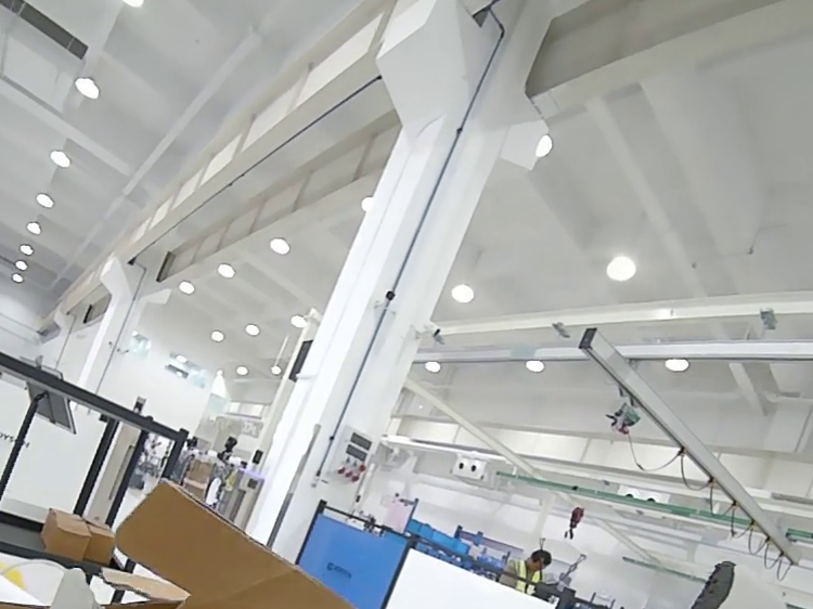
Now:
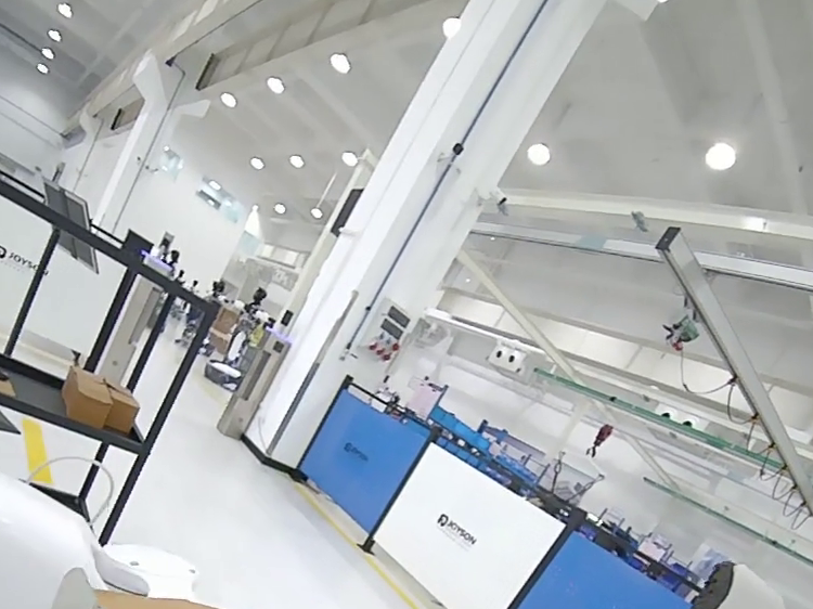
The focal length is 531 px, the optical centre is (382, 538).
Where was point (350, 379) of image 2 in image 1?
[324, 503]
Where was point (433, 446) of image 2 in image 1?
[413, 552]
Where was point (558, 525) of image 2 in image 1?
[550, 606]
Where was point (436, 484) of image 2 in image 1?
[421, 588]
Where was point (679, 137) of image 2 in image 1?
[580, 259]
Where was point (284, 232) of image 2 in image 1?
[248, 389]
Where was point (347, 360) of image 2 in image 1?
[318, 486]
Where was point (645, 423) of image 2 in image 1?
[611, 505]
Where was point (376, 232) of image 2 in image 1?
[329, 373]
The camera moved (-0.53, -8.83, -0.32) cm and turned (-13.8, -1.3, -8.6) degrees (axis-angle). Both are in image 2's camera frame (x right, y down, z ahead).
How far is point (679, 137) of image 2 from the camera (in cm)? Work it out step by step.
In image 1: (580, 259)
Lens distortion: too large to triangulate
Estimated depth ≈ 352.3 cm
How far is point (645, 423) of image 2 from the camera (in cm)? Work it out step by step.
In image 1: (611, 505)
Lens distortion: too large to triangulate
Estimated depth ≈ 505.7 cm
